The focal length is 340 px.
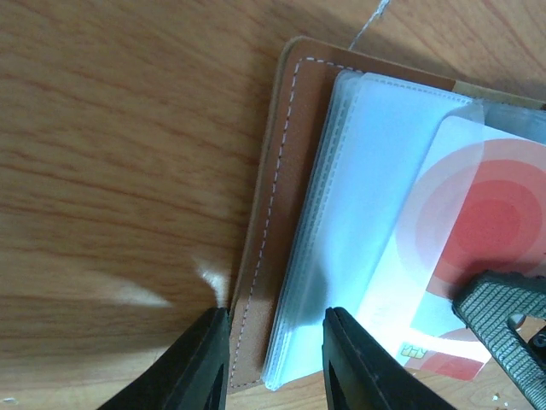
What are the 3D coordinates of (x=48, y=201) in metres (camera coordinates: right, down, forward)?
(-0.043, -0.001, 0.065)

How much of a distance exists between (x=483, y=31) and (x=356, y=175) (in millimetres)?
63

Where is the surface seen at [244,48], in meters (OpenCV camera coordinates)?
(-0.005, -0.033, 0.069)

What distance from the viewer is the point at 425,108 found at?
7.9 cm

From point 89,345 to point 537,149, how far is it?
5.14 inches

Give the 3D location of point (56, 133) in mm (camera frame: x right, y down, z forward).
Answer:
(-39, -13, 61)

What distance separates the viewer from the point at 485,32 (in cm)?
9.8

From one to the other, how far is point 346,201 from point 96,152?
57mm

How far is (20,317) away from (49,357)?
1.3 centimetres

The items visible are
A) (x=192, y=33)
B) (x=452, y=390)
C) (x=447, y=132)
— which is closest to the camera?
(x=192, y=33)

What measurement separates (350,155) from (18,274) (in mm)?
75

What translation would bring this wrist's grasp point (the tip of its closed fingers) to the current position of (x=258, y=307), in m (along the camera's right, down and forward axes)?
(-0.005, -0.005, 0.001)

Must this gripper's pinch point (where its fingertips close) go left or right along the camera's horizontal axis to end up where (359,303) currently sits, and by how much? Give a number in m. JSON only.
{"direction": "right", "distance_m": 0.027}

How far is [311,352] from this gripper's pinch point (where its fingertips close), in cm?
1.8

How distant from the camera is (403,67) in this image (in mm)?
87

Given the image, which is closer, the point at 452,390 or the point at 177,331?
the point at 177,331

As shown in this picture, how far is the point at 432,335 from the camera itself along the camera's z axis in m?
0.118

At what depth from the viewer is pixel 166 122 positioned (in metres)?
0.069

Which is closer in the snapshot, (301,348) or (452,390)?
(301,348)

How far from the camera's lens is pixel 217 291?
9.2 centimetres

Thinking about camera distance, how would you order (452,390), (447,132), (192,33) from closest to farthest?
(192,33) → (447,132) → (452,390)

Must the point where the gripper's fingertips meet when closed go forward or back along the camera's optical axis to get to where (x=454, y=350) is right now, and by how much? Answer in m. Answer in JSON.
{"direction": "forward", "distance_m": 0.028}

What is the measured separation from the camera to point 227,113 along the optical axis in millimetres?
73

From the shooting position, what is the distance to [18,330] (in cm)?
7.2

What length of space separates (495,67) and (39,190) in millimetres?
130

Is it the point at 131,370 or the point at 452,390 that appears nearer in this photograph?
the point at 131,370

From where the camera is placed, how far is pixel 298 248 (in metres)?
0.089
